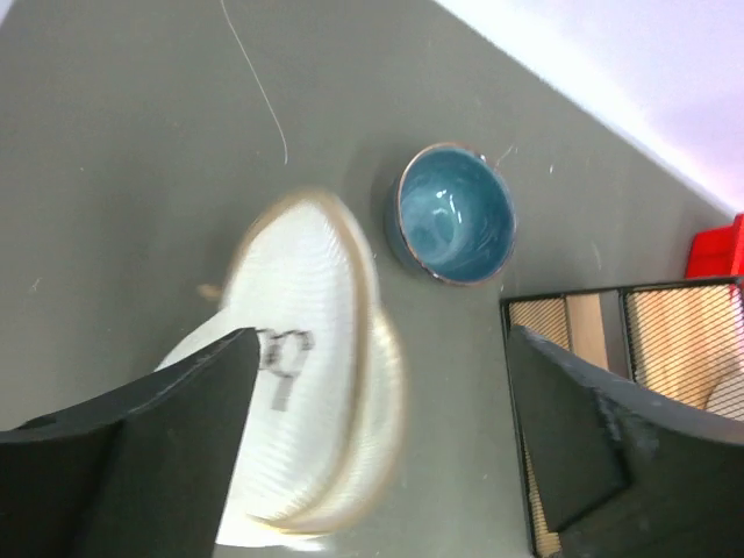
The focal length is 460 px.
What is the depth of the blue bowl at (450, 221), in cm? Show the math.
Physical span ≈ 13.0 cm
Edge pixels: (428, 272), (479, 155)
Span in the image = √((479 - 428)² + (272 - 155)²) = 128 px
Depth = focal length × physical span / span in the image = 460 × 13.0 / 128 = 46.7 cm
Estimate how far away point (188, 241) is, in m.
0.386
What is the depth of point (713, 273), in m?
0.666
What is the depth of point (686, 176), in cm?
74.8
